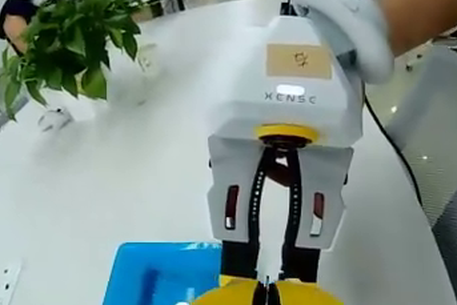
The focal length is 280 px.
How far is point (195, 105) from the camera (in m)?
0.554
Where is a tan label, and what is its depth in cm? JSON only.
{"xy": [289, 60], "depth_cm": 10.3}
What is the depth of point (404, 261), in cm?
25.5
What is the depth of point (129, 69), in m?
0.812
